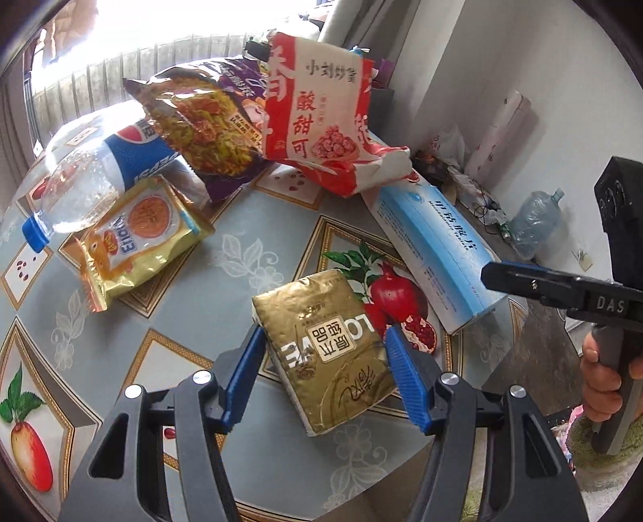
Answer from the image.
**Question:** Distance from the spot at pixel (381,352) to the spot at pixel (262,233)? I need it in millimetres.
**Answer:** roughly 119 mm

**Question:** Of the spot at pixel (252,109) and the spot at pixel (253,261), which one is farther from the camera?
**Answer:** the spot at pixel (252,109)

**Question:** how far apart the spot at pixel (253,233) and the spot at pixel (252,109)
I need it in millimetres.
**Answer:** roughly 146 mm

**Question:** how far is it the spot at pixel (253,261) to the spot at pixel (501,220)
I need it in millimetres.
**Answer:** roughly 1441 mm

